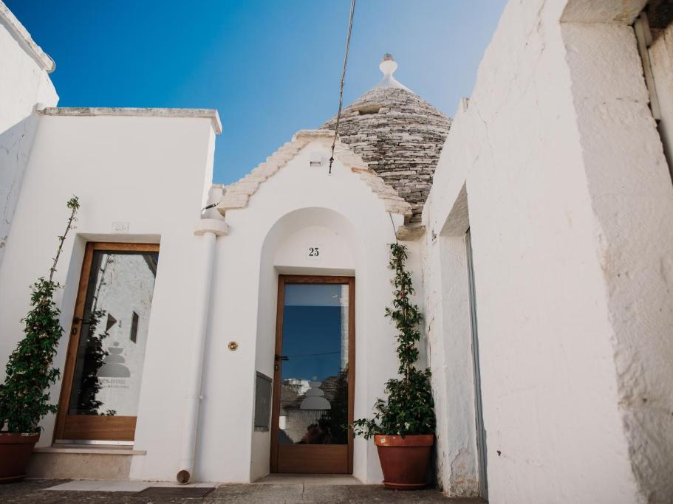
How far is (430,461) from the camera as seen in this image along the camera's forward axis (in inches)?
179

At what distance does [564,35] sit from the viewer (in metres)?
2.16

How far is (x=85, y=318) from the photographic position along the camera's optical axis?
5.53 m

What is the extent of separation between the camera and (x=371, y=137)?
8.03 m

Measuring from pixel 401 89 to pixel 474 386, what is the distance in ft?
24.9

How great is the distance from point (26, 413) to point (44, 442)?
26.2 inches

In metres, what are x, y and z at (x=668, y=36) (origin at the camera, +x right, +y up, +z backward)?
(1.40, 0.91, -2.06)

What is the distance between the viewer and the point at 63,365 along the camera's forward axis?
5.22 metres

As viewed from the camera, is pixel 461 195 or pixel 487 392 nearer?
pixel 487 392

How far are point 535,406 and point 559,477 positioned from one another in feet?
1.13

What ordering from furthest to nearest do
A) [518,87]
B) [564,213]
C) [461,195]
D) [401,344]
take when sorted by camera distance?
[401,344] → [461,195] → [518,87] → [564,213]

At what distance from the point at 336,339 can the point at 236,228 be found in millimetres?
1751

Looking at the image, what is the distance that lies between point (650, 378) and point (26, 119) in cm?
667

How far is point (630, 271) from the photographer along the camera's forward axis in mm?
1788

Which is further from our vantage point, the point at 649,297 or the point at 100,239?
the point at 100,239

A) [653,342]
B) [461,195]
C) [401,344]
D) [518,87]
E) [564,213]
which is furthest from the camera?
[401,344]

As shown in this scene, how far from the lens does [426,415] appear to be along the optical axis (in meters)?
4.53

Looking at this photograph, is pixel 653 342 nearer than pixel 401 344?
Yes

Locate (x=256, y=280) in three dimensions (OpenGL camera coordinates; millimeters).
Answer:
(-866, -304, -5305)

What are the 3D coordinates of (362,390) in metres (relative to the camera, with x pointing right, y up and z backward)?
(0.27, -1.43, -5.02)

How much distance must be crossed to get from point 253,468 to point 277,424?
754mm

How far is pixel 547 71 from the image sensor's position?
7.57ft

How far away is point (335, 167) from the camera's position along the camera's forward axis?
5906 millimetres
